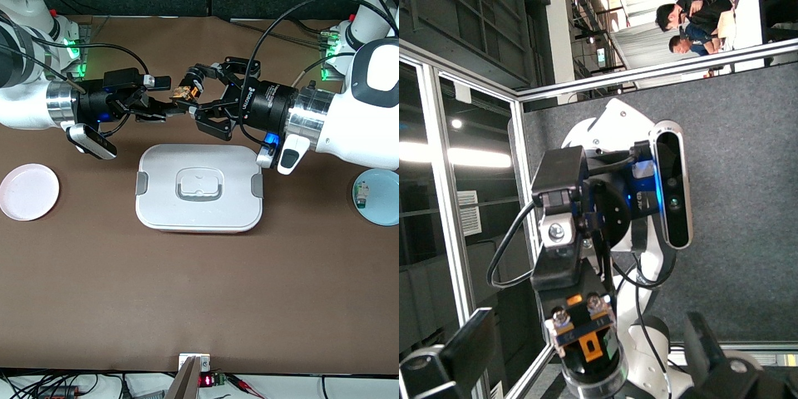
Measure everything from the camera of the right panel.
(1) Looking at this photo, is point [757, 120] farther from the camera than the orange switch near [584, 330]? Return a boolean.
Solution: true
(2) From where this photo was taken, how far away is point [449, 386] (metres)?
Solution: 0.09m
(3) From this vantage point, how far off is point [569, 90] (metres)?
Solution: 1.37m
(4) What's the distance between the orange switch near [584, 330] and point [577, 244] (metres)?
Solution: 0.04m
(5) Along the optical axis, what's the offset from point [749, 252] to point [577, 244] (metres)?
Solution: -1.14m
